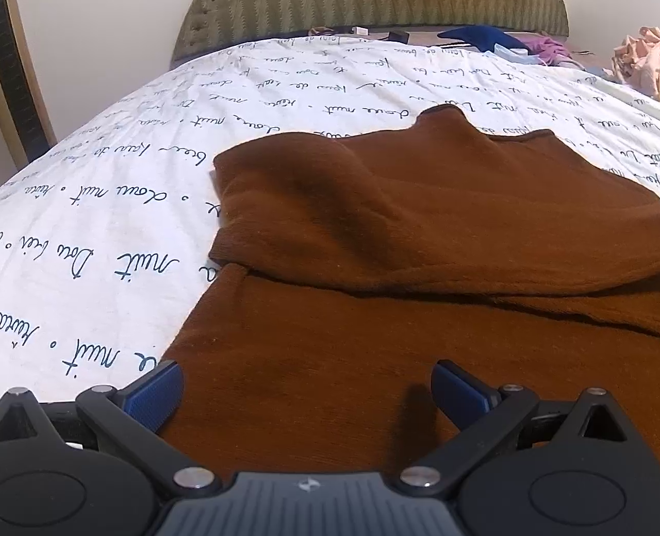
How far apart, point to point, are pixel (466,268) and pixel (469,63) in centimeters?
Approx. 49.7 cm.
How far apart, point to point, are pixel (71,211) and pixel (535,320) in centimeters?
Approx. 32.7 cm.
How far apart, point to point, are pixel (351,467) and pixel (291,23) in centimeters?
Approx. 123.4 cm.
